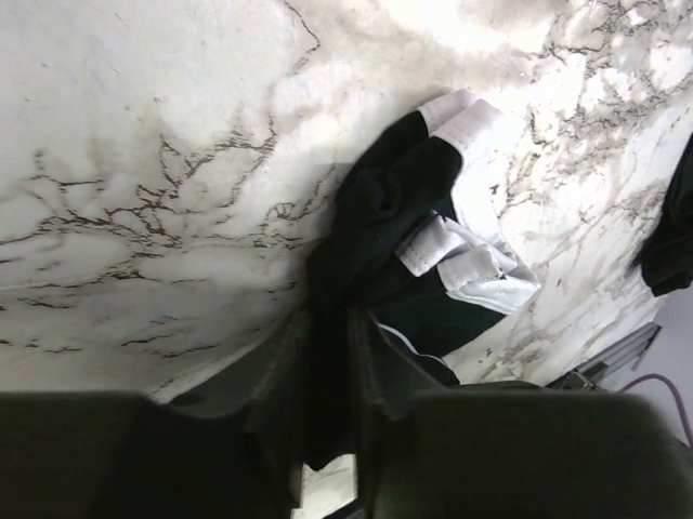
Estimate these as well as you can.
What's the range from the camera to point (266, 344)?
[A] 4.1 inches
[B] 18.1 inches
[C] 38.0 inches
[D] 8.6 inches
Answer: [A] 4.1 inches
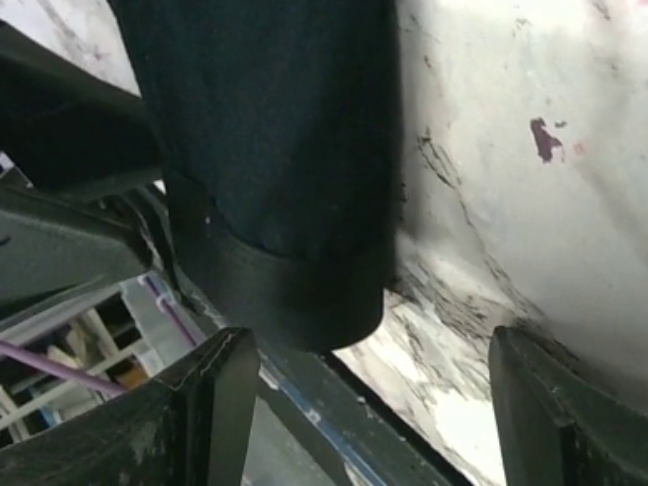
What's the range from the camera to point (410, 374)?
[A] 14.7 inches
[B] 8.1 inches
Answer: [B] 8.1 inches
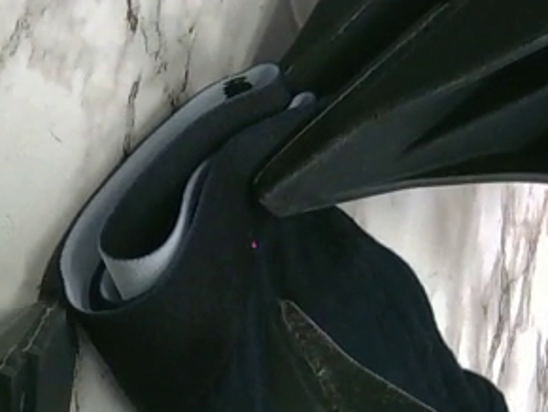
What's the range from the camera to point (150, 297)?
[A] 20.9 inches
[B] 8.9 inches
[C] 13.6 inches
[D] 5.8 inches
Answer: [D] 5.8 inches
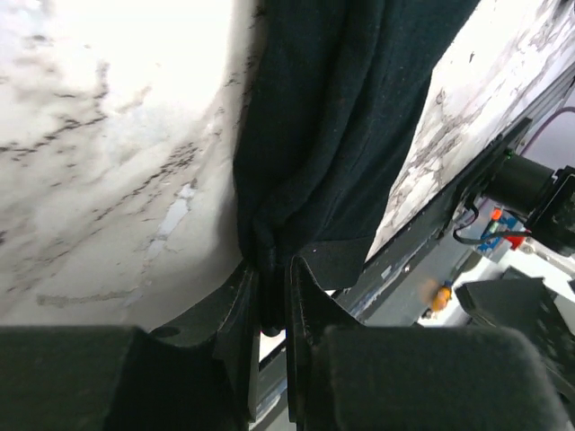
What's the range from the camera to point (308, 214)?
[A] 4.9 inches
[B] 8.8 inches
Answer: [A] 4.9 inches
